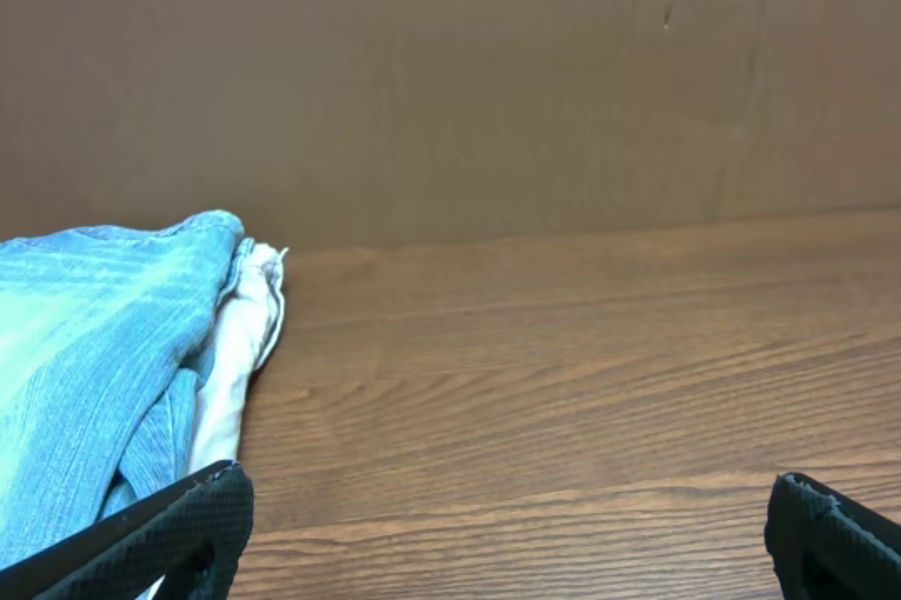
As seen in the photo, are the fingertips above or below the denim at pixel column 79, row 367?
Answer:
Below
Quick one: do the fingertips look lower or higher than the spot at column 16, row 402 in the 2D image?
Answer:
Lower
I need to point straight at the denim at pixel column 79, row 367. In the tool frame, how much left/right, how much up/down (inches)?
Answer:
Left by 9 inches / down by 4 inches
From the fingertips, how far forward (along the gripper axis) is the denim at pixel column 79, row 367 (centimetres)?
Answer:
~18 centimetres
